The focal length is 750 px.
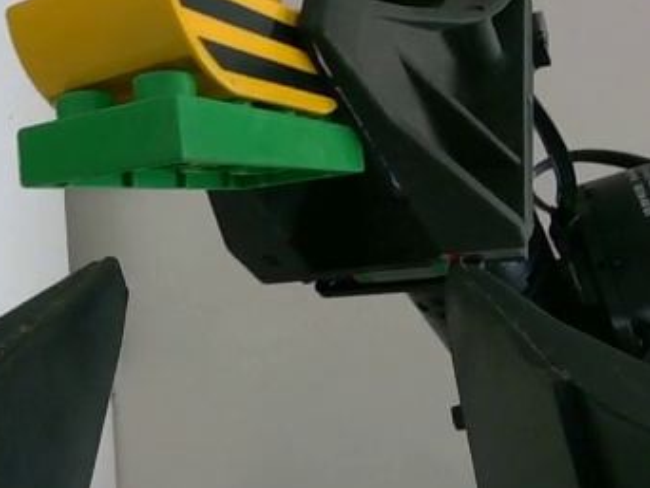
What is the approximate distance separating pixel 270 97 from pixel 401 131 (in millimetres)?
40

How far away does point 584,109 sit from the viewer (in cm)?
65.0

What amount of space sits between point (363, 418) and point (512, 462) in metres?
0.705

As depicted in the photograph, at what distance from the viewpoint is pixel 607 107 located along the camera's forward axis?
2.123 feet

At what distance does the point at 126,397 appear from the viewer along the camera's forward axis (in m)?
0.815

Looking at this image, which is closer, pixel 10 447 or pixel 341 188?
pixel 10 447

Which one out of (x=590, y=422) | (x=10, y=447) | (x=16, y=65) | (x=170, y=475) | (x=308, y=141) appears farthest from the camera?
(x=170, y=475)

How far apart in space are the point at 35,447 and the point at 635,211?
0.716 feet

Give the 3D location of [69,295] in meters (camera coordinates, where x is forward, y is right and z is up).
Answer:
(0.121, -0.041, -0.008)

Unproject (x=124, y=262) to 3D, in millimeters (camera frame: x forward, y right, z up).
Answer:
(759, -204, -18)

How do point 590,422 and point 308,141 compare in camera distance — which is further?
point 308,141

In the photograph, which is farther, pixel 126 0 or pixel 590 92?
pixel 590 92

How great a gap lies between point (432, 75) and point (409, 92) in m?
0.017

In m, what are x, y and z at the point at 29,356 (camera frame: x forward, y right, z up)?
(0.100, -0.039, -0.015)

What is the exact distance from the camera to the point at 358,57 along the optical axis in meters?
0.142

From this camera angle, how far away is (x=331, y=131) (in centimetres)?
14.1

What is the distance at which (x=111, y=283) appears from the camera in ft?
0.451

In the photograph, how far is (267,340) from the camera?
77.0 centimetres

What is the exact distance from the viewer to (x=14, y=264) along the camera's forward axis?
1.963 ft

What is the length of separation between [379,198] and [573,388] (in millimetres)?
115

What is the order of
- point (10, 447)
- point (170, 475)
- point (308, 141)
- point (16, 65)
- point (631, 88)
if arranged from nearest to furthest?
point (10, 447)
point (308, 141)
point (16, 65)
point (631, 88)
point (170, 475)

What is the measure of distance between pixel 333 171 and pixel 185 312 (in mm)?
650

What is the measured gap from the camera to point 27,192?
60.7 cm
